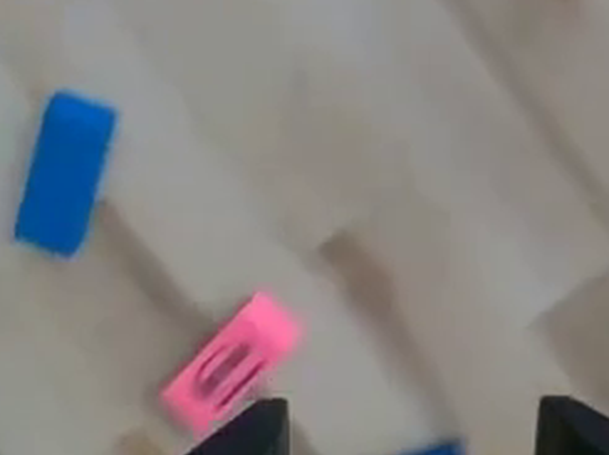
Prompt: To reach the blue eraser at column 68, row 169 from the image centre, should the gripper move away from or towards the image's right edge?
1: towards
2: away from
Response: 2

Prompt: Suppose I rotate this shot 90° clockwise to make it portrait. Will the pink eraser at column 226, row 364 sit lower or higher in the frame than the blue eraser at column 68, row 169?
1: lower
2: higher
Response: 1

